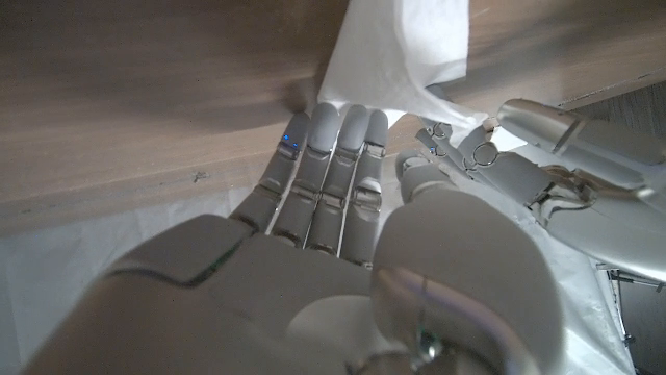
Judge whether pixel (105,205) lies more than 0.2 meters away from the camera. Yes
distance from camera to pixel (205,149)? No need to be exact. 0.19 meters
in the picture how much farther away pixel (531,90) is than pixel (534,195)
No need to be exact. 0.11 meters
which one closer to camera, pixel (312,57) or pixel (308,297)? Pixel (308,297)
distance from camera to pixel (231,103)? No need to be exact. 0.12 meters
